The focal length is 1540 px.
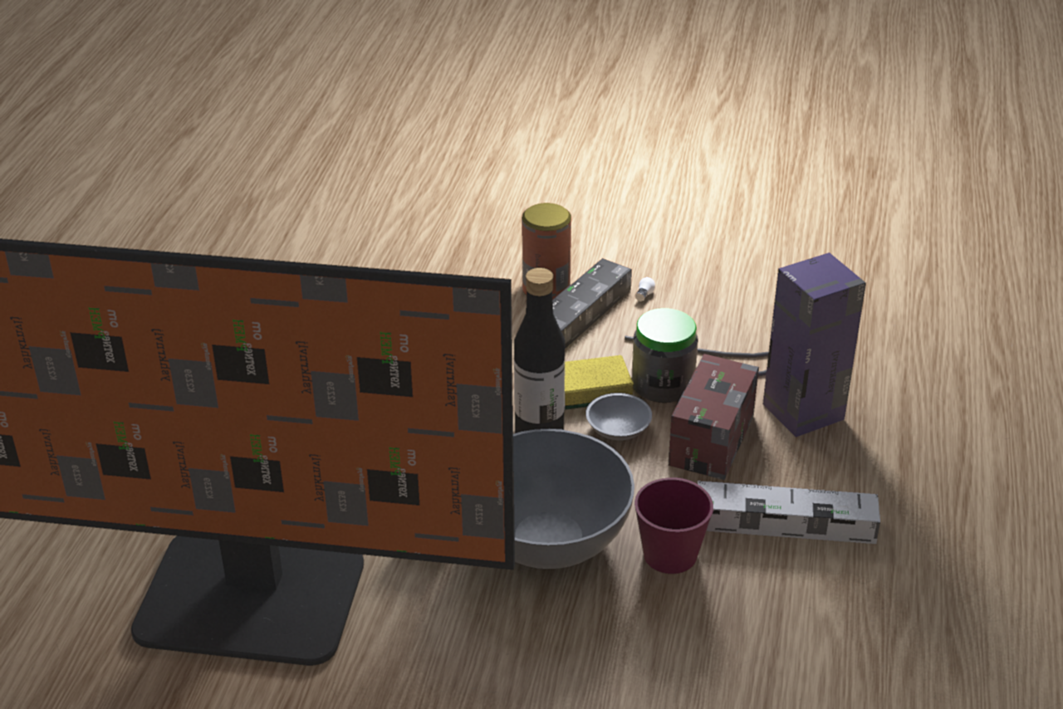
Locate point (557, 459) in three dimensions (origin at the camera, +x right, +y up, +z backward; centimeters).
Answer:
(3.0, -12.0, -175.6)

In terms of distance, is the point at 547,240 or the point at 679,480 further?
the point at 547,240

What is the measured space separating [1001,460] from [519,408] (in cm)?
57.5

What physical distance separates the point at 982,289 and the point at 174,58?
1418 mm

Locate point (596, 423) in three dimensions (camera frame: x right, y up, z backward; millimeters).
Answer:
(79, -84, -1864)

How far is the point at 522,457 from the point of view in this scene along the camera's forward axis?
1752mm

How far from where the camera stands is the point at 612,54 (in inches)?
104.93

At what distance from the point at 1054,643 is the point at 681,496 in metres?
0.415

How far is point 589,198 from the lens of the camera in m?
2.291

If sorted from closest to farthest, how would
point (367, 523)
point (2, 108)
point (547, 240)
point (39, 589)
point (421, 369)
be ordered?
point (421, 369) < point (367, 523) < point (39, 589) < point (547, 240) < point (2, 108)

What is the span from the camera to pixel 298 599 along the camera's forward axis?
1632mm

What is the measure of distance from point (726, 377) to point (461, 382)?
50.2 centimetres

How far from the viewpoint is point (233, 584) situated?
1.647 metres

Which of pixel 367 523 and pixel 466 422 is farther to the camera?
pixel 367 523

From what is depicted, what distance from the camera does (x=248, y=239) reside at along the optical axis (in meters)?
2.204

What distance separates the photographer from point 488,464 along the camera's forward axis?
1.476 m

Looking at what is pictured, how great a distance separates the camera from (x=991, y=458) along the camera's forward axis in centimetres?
182.4

